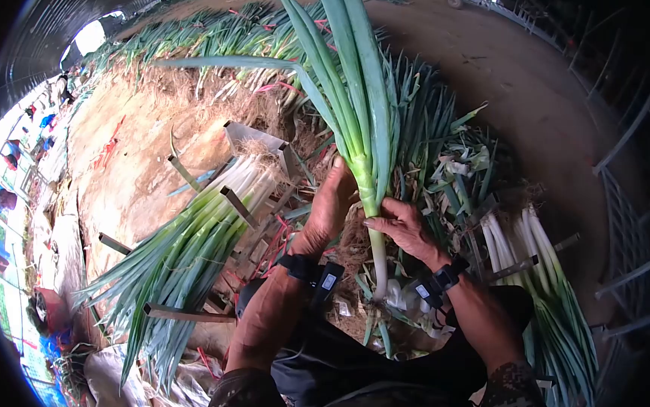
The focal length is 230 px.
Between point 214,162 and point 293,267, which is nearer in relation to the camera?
point 293,267

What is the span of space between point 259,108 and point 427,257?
1.10 meters

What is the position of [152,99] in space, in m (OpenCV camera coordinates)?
(-1.577, -0.916, 1.495)

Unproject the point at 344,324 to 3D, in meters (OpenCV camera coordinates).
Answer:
(0.069, 0.451, 0.772)

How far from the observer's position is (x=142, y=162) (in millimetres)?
1215

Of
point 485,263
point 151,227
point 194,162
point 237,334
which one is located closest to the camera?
point 237,334

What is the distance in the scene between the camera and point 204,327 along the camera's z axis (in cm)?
76.0

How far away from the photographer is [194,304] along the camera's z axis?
0.56 metres

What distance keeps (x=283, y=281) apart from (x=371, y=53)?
14.02 inches

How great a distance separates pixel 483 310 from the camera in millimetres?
253

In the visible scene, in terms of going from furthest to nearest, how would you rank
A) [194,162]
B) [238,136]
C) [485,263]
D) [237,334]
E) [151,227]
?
[194,162]
[151,227]
[238,136]
[485,263]
[237,334]

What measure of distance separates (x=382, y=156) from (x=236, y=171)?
638 millimetres

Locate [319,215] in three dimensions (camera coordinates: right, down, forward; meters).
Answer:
(-0.009, 0.019, 0.358)

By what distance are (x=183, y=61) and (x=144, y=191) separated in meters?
1.21

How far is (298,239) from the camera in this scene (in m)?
0.36

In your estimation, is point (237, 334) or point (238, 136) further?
point (238, 136)

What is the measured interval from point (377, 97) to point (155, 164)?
1476 millimetres

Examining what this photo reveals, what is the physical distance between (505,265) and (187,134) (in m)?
1.78

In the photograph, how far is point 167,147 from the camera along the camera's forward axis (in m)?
1.26

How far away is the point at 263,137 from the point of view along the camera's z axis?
2.655ft

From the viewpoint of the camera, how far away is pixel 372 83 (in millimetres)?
286

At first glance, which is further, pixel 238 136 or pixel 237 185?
pixel 238 136

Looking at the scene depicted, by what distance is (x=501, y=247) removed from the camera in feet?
1.94
